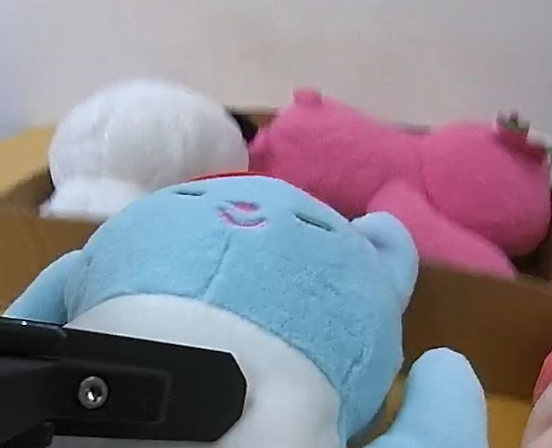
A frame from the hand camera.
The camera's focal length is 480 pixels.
Query: What's the z-distance of point (x=12, y=265) from the camera?
Result: 29.0 cm from the camera.
Query: Camera-wise, point (x=494, y=251) or point (x=36, y=395), which is closer?
Result: I'd say point (x=36, y=395).
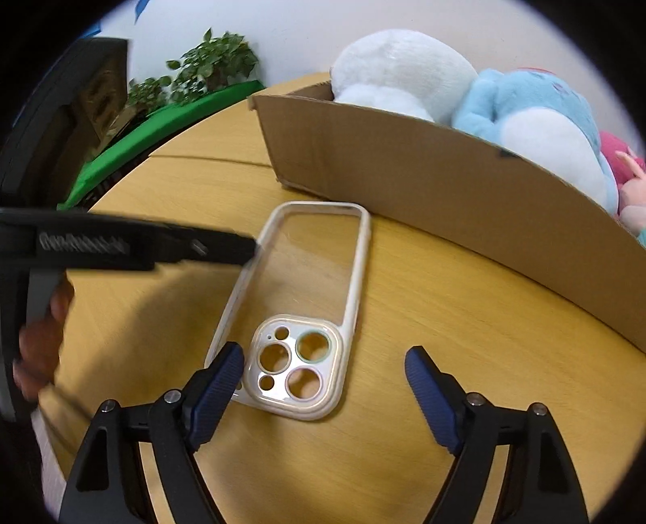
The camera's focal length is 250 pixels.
Query: What's the z-distance of point (x=291, y=342) from the camera?
Result: 12.7 cm from the camera.
Query: Camera-wise, point (x=260, y=137) or point (x=306, y=292), which is closer?
Result: I'd say point (x=306, y=292).
